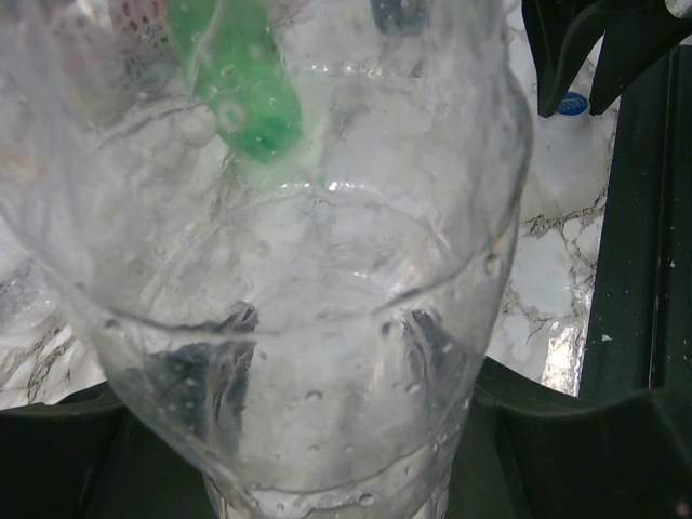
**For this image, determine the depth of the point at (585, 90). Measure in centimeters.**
32.2 centimeters

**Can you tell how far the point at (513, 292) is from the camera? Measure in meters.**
0.250 meters

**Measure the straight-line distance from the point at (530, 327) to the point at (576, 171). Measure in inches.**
4.8 inches

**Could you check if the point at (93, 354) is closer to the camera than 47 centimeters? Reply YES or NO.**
YES

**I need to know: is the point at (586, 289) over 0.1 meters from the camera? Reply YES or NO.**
YES

